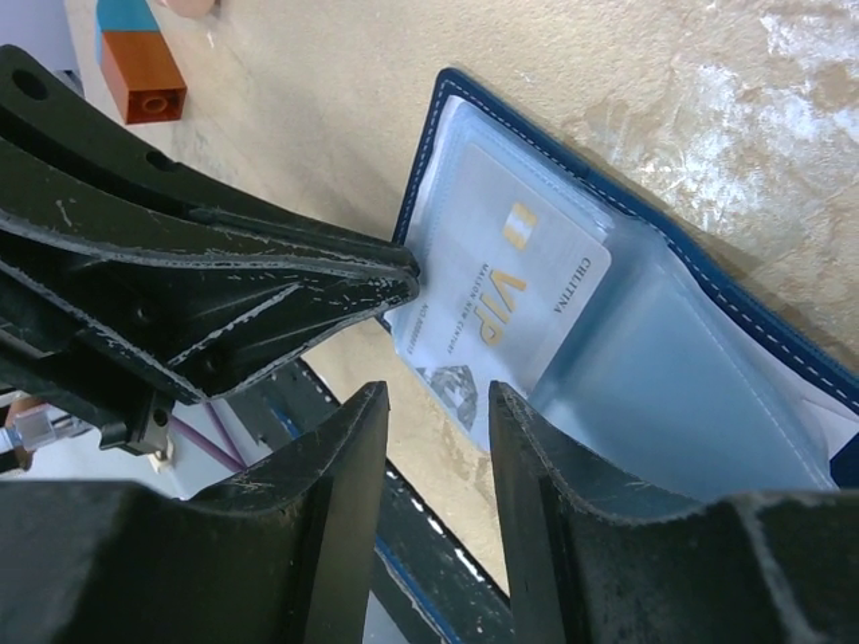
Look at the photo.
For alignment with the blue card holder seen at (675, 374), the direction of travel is right.
